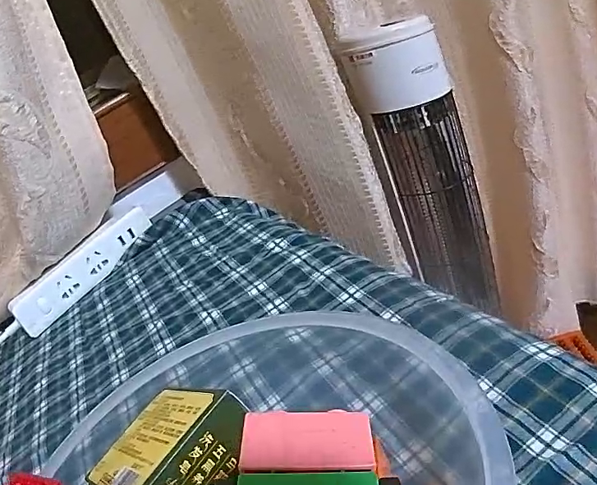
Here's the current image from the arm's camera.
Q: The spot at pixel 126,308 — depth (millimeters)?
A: About 432 millimetres
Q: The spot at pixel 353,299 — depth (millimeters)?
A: About 294 millimetres
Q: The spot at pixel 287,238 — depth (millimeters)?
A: About 402 millimetres
